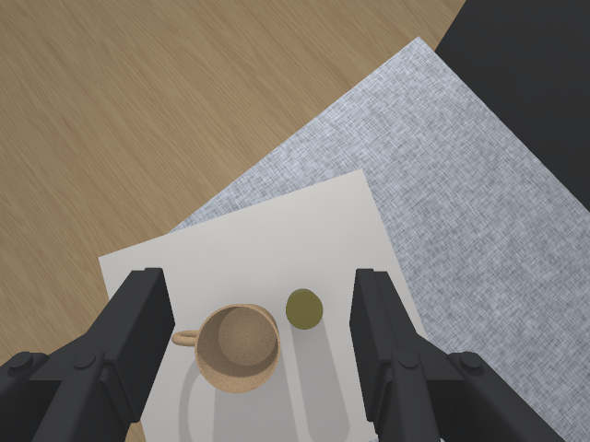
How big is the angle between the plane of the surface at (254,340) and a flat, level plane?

0 deg

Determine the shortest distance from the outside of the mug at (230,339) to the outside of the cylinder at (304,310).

15mm

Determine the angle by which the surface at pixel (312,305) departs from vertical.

90 deg

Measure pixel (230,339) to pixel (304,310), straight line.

120mm

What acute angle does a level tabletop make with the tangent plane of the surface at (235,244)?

0 deg

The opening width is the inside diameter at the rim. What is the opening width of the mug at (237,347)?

85mm

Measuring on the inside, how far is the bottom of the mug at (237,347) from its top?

77mm

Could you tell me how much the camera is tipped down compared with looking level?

81 deg

